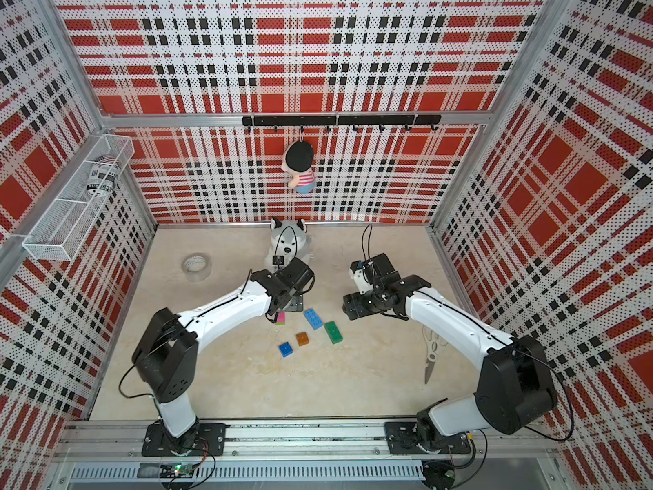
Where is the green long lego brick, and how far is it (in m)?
(332, 328), 0.936 m
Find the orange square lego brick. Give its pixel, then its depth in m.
(302, 339), 0.911 m
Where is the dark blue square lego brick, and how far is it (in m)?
(286, 349), 0.891 m
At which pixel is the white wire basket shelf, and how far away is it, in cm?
(58, 233), 69.6 cm
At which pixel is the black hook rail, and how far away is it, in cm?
(301, 121), 89.9 cm
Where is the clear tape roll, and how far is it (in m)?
(197, 268), 1.093 m
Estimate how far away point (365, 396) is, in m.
0.822
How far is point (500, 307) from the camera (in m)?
0.920
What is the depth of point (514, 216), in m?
0.861
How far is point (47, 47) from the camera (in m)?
0.734
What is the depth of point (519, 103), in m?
0.843
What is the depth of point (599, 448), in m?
0.640
